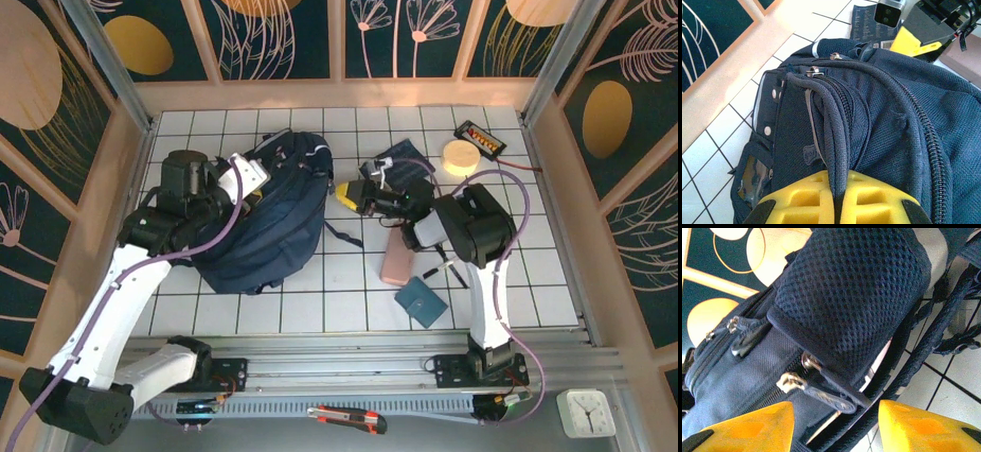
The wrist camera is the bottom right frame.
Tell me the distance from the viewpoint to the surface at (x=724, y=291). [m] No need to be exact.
Around 0.68 m.
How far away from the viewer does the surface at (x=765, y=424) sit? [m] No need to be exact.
Approximately 0.07 m.
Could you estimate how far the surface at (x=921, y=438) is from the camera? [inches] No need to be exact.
It's about 2 in away.
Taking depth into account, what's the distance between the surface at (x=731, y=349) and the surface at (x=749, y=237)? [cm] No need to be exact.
I'd say 63 cm.
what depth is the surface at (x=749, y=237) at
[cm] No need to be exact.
Looks like 64 cm.
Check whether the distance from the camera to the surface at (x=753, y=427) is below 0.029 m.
nope
